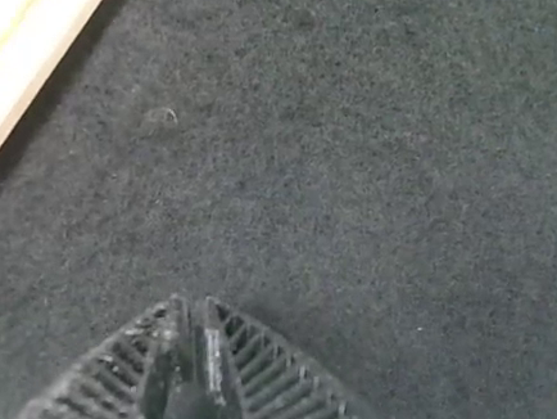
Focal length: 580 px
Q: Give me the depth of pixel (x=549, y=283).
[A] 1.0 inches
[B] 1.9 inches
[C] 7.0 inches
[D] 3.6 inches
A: C
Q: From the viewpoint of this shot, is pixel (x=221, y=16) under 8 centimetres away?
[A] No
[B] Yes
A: A
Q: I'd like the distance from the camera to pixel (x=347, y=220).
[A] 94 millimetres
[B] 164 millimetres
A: B
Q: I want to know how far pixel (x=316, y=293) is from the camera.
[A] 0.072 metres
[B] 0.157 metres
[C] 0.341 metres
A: B
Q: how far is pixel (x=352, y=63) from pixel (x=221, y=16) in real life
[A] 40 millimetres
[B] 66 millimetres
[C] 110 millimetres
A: A
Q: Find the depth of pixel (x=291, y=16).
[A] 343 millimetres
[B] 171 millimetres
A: B
